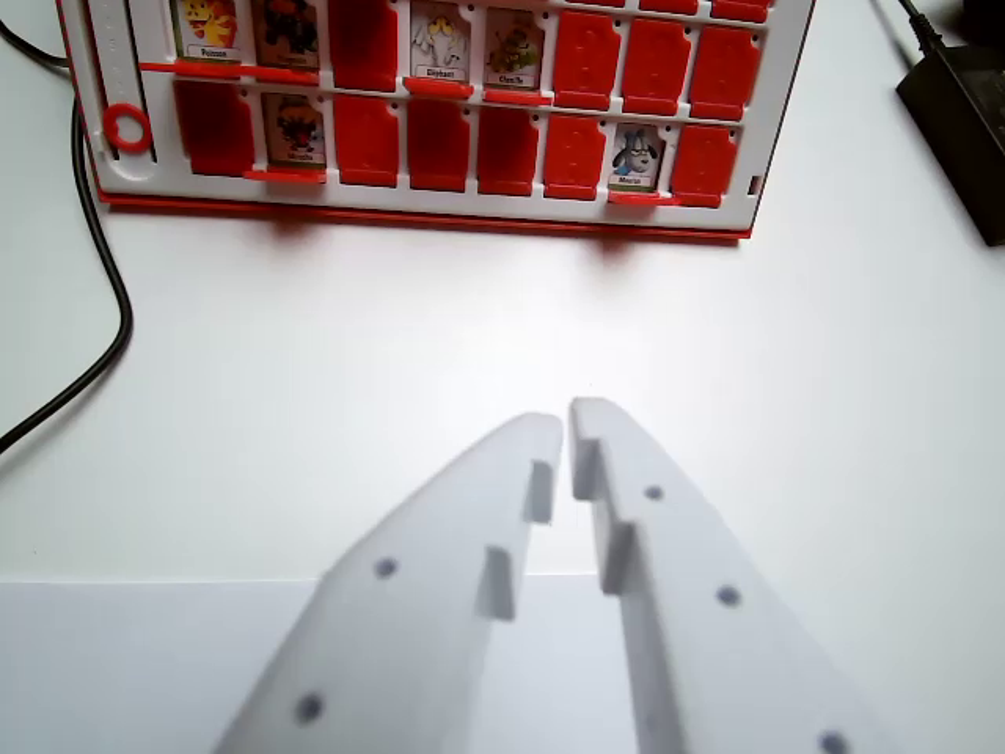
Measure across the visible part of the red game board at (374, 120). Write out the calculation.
Real size ≈ 30.4 cm
Edges: (87, 120), (782, 120)
Size in the image = 782 - 87 = 695 px
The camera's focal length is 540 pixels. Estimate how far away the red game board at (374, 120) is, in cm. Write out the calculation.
Depth = focal length · real size / size in the image = 540 · 30.4 / 695 = 23.6 cm
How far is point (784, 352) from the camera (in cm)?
26.3
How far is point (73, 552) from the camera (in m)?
0.199
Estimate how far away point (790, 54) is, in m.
0.239
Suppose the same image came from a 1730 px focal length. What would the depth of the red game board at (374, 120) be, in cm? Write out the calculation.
Depth = focal length · real size / size in the image = 1730 · 30.4 / 695 = 75.7 cm
